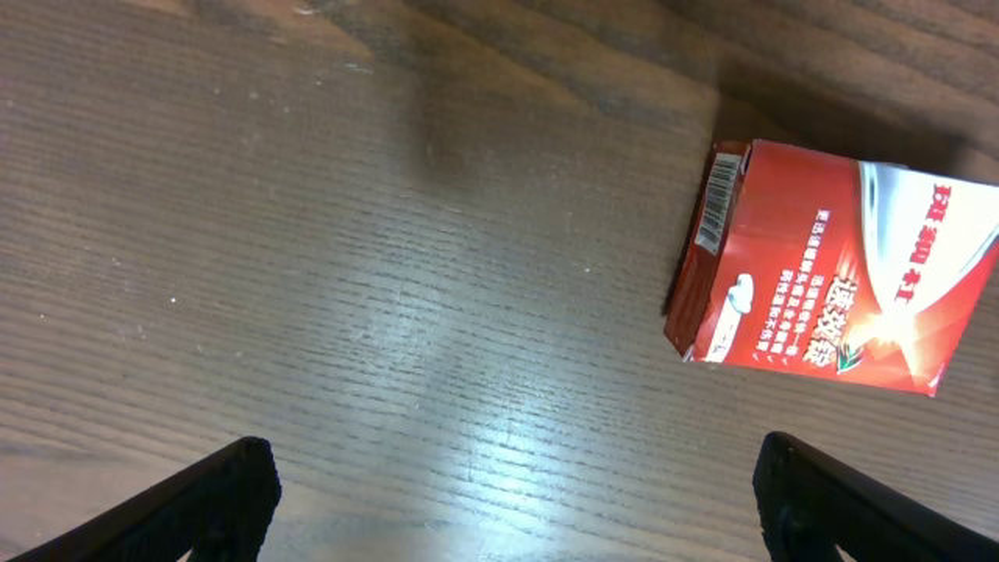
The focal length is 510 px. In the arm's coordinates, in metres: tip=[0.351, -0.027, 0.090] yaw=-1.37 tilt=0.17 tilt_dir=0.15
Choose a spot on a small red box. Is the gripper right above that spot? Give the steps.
Small red box: at (840, 256)
Where the gripper would land: (498, 296)
Error right in the picture ≈ 0.102 m
Error up in the picture ≈ 0.025 m
Picture right, in the arm's axes = (cos(yaw), sin(yaw)) = (cos(-1.37), sin(-1.37)) = (0.199, -0.980)
Picture up, in the arm's axes = (-sin(yaw), cos(yaw)) = (0.980, 0.199)
Move = error right × picture right + error up × picture up = 0.102 × (0.199, -0.980) + 0.025 × (0.980, 0.199) = (0.045, -0.095) m
New position = tip + move = (0.351, -0.027) + (0.045, -0.095) = (0.396, -0.122) m
Distance to move = √(0.045² + (-0.095)²) = 0.105 m
Lined up (within 0.02 m)? 0.105 ≥ 0.02, so no
